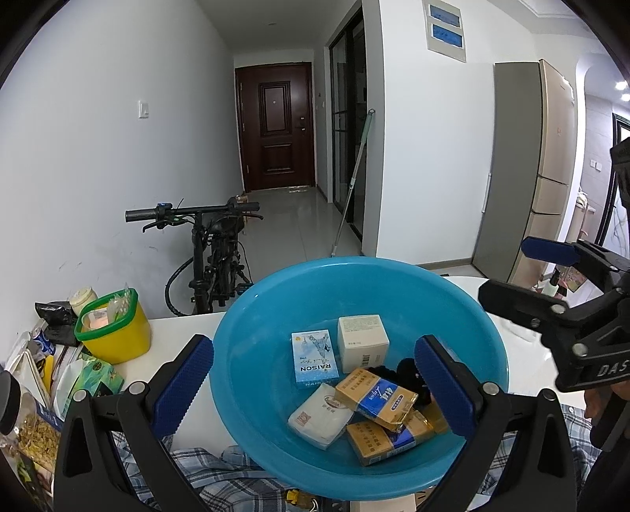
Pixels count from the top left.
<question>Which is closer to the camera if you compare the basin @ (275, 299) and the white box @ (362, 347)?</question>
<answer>the white box</answer>
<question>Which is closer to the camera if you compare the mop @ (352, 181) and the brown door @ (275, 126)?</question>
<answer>the mop</answer>
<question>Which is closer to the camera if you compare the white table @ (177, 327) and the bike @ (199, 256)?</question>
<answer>the white table</answer>
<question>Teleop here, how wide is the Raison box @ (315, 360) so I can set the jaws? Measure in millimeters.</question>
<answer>56 millimeters</answer>
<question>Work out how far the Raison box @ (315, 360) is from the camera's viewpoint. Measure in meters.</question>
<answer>0.309 meters</answer>
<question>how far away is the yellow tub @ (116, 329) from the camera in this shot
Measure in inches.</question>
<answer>10.7 inches</answer>
